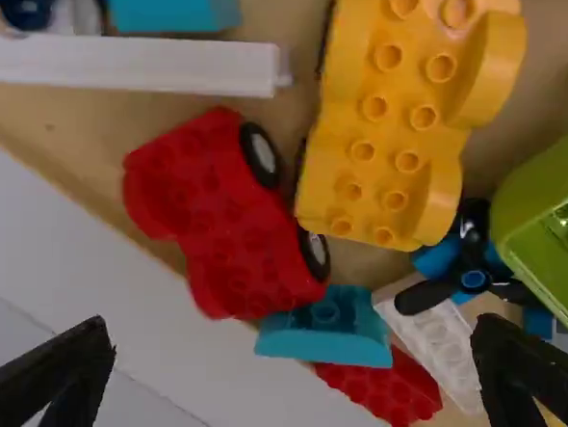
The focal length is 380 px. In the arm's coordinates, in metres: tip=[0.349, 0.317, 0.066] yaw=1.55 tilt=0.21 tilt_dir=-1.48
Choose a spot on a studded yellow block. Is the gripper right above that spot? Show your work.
Studded yellow block: at (425, 48)
Where the gripper would land: (323, 222)
Error right in the image ≈ 0.028 m
Error up in the image ≈ 0.063 m
Image right, in the arm's axes = (cos(yaw), sin(yaw)) = (cos(1.55), sin(1.55)) = (0.021, 1.000)
Image up, in the arm's axes = (-sin(yaw), cos(yaw)) = (-1.000, 0.021)
Move = error right * image right + error up * image up = 0.028 * (0.021, 1.000) + 0.063 * (-1.000, 0.021) = (-0.062, 0.029) m
Target = tip + move = (0.349, 0.317) + (-0.062, 0.029) = (0.287, 0.346) m
Length of the move = sqrt((-0.062)^2 + 0.029^2) = 0.068 m
Lined up (within 0.02 m)? 0.068 >= 0.02, so no
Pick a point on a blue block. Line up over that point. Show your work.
Blue block: at (339, 330)
Where the gripper would land: (323, 222)
Error right in the image ≈ 0.009 m
Error up in the image ≈ -0.055 m
Image right, in the arm's axes = (cos(yaw), sin(yaw)) = (cos(1.55), sin(1.55)) = (0.021, 1.000)
Image up, in the arm's axes = (-sin(yaw), cos(yaw)) = (-1.000, 0.021)
Move = error right * image right + error up * image up = 0.009 * (0.021, 1.000) + (-0.055) * (-1.000, 0.021) = (0.055, 0.008) m
Target = tip + move = (0.349, 0.317) + (0.055, 0.008) = (0.404, 0.325) m
Length of the move = sqrt(0.055^2 + 0.008^2) = 0.056 m
Lined up already (within 0.02 m)? 0.056 >= 0.02, so no
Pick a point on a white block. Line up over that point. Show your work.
White block: at (116, 63)
Where the gripper would land: (323, 222)
Error right in the image ≈ -0.063 m
Error up in the image ≈ 0.059 m
Image right, in the arm's axes = (cos(yaw), sin(yaw)) = (cos(1.55), sin(1.55)) = (0.021, 1.000)
Image up, in the arm's axes = (-sin(yaw), cos(yaw)) = (-1.000, 0.021)
Move = error right * image right + error up * image up = -0.063 * (0.021, 1.000) + 0.059 * (-1.000, 0.021) = (-0.060, -0.062) m
Target = tip + move = (0.349, 0.317) + (-0.060, -0.062) = (0.289, 0.255) m
Length of the move = sqrt((-0.060)^2 + (-0.062)^2) = 0.086 m
Lined up already (within 0.02 m)? 0.086 >= 0.02, so no
